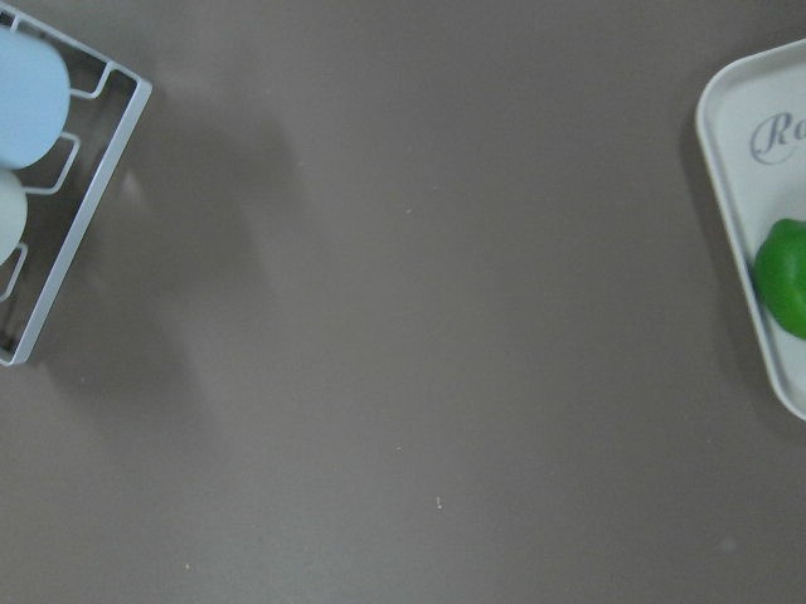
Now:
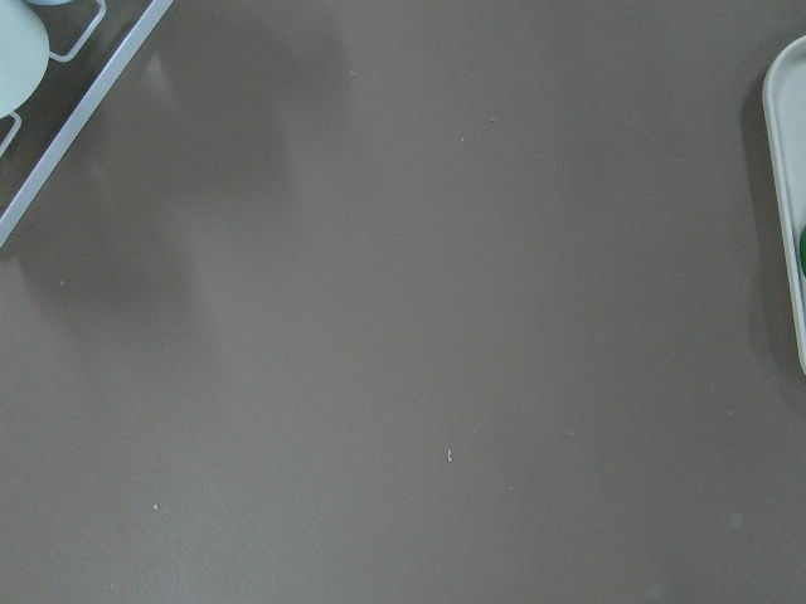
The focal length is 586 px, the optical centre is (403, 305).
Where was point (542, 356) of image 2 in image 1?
[510, 404]
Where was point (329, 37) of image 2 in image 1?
[276, 132]
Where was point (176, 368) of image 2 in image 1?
[186, 445]
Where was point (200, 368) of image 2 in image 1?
[206, 443]
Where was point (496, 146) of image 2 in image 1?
[442, 212]
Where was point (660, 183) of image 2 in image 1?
[605, 225]
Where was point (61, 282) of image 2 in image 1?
[81, 380]
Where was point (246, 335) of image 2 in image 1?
[241, 410]
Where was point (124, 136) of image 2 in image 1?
[114, 247]
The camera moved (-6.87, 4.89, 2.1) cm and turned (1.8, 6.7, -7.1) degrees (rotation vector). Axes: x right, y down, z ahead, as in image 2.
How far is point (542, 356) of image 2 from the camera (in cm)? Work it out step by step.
Same point in image 1: (510, 404)
Lens distortion: small
With the camera's turn undone = (510, 404) rotated by (-1.8, -6.7, 7.1) degrees = (427, 430)
Disparity in x = 427 - 542 = -115 px
Pixels from centre = 427 - 403 = 24 px
Depth = (focal length * move right - pixels from centre * move ahead) / disparity = (586 * (-6.87) - 24 * 2.1) / (-115) = (-4025.82 - 50.4) / (-115) = -4076.22 / (-115) = 35.4 cm
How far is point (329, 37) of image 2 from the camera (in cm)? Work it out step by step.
Same point in image 1: (276, 132)
Lens distortion: small
With the camera's turn undone = (276, 132) rotated by (-1.8, -6.7, 7.1) degrees = (226, 128)
Disparity in x = 226 - 329 = -103 px
Pixels from centre = 226 - 403 = -177 px
Depth = (focal length * move right - pixels from centre * move ahead) / disparity = (586 * (-6.87) - (-177) * 2.1) / (-103) = (-4025.82 - (-371.7)) / (-103) = -3654.12 / (-103) = 35.5 cm
